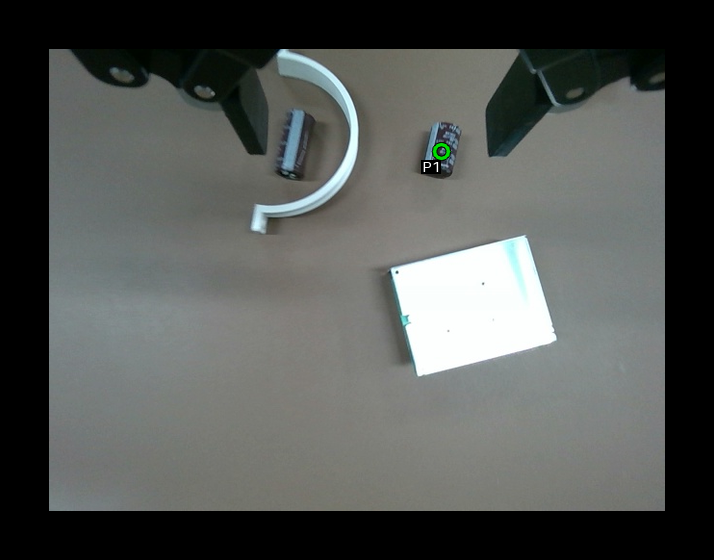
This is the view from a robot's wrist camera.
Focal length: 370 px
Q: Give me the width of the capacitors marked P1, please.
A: roughly 3.0 cm
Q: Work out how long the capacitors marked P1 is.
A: roughly 5.3 cm
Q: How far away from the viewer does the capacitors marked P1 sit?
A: roughly 35.8 cm
